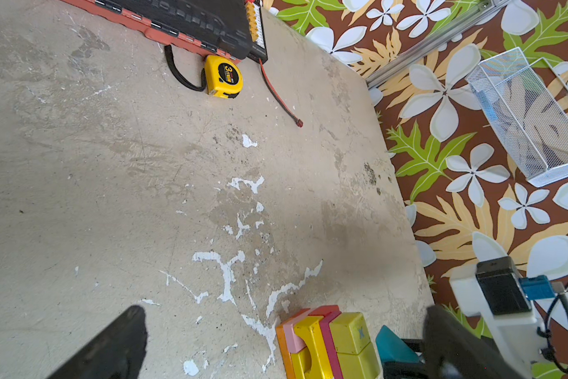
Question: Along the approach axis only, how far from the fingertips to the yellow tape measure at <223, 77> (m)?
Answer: 0.359 meters from the fingertips.

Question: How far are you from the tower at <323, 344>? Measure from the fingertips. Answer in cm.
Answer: I estimate 26.9 centimeters.

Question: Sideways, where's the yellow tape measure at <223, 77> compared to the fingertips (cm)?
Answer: Should be 8.4 centimeters left.

